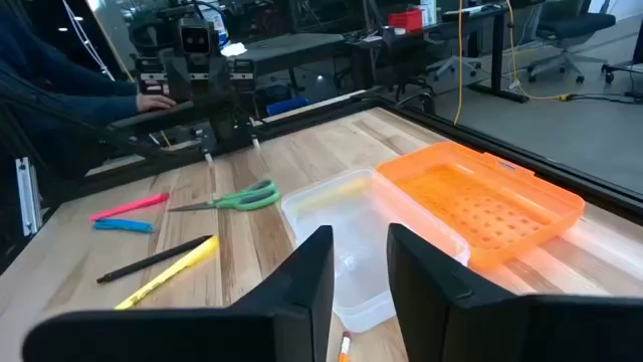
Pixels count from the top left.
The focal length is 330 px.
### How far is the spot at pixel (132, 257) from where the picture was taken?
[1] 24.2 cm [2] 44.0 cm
2

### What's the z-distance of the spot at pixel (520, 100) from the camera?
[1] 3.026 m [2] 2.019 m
1

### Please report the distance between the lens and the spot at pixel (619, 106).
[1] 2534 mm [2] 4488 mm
1

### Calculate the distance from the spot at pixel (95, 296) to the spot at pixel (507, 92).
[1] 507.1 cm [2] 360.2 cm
2

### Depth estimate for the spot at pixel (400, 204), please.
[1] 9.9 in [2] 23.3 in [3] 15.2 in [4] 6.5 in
3

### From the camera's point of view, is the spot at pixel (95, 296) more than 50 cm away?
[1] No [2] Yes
1

